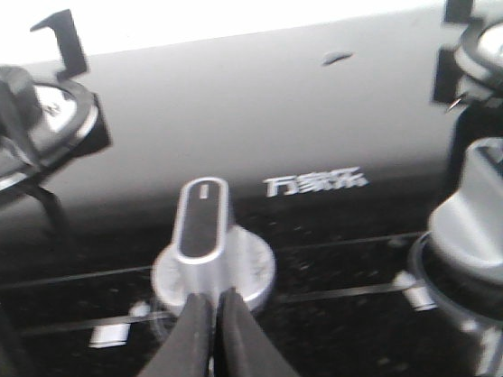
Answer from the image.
Q1. What's the distance between the gripper's fingertips and the silver stove knob at (212, 256)?
A1. Around 2.0 cm, I'd say.

